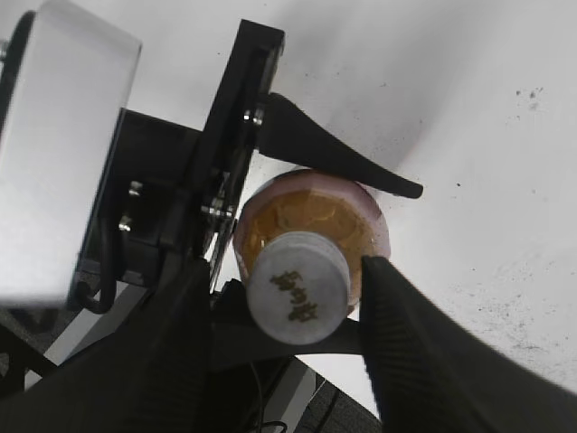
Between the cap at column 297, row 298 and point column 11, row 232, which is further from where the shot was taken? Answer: cap at column 297, row 298
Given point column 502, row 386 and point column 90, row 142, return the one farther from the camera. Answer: point column 90, row 142
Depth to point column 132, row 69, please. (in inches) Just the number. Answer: 3.9
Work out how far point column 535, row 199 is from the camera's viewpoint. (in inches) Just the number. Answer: 12.2
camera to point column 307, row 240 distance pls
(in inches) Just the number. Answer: 4.8
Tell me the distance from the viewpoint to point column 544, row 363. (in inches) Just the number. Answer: 13.0
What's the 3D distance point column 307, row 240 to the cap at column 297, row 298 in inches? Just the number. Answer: 0.6
